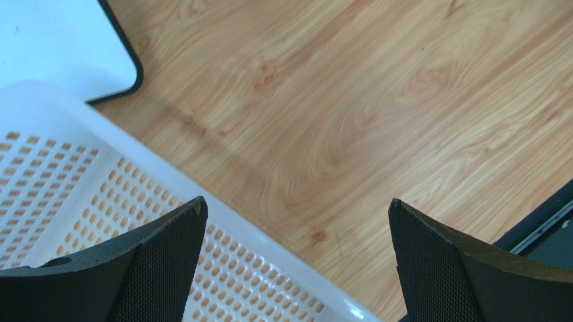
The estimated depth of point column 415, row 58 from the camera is 302 mm.
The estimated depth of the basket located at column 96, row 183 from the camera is 321 mm.
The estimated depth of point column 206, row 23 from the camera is 320 mm.
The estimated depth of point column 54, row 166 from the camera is 280 mm.
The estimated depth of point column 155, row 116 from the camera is 325 mm.
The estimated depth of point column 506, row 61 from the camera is 295 mm.
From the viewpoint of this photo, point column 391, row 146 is 304 mm away.
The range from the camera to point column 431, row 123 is 301 mm.
